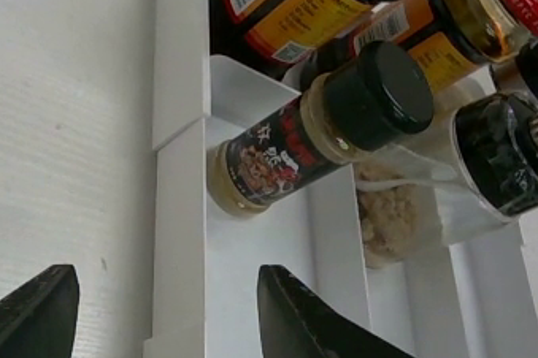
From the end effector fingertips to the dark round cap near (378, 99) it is 0.124 meters.
